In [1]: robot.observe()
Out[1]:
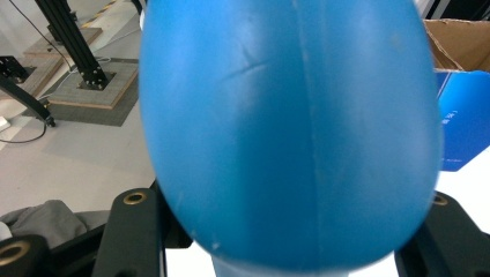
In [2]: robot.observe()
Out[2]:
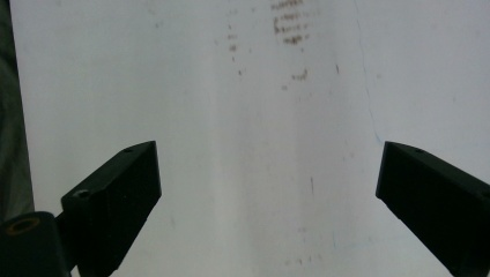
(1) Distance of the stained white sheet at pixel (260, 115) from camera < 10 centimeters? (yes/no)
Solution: no
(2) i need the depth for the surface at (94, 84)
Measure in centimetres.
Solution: approx. 21.5 centimeters
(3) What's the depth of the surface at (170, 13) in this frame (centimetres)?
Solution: approx. 21.9 centimeters
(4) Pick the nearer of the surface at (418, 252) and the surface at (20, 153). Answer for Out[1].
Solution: the surface at (418, 252)
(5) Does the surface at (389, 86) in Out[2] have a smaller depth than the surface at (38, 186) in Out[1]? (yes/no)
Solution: yes
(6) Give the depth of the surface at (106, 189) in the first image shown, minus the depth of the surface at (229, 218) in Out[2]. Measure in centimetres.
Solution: 86.8 centimeters
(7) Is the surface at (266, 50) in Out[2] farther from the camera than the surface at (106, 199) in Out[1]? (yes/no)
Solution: no
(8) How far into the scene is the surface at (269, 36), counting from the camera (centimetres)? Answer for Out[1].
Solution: approx. 4.3 centimeters
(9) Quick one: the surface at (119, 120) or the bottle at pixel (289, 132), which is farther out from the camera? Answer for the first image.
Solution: the surface at (119, 120)
